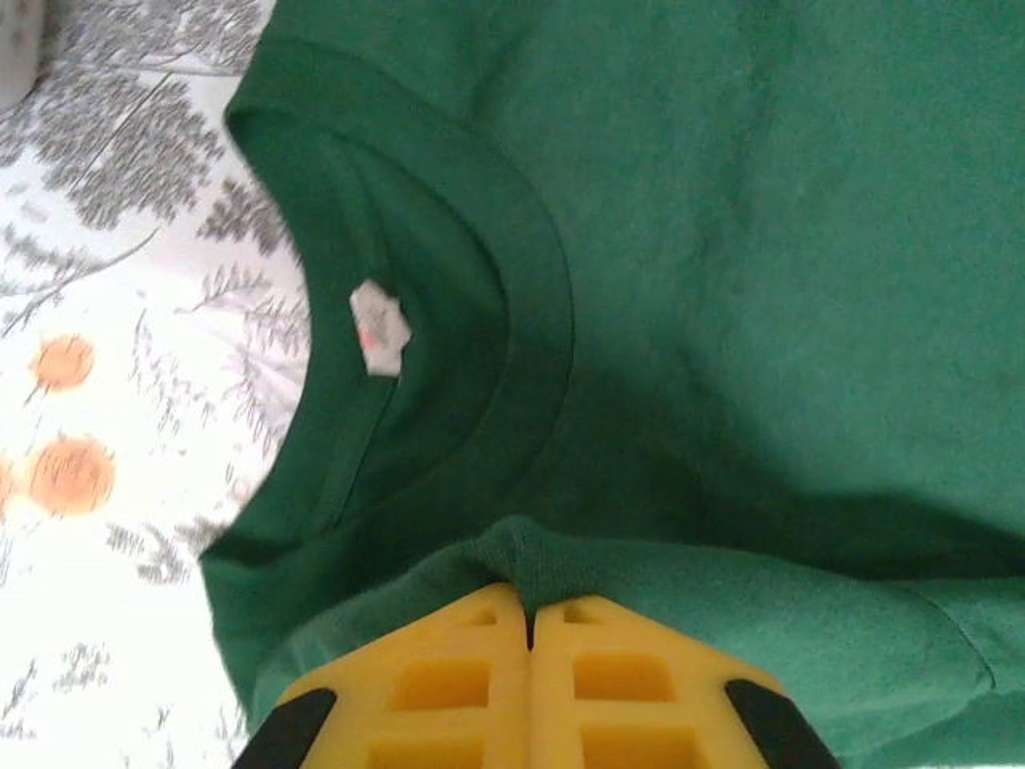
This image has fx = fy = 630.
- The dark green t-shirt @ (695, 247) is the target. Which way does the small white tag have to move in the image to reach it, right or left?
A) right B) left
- A
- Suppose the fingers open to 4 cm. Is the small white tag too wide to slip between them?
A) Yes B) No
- B
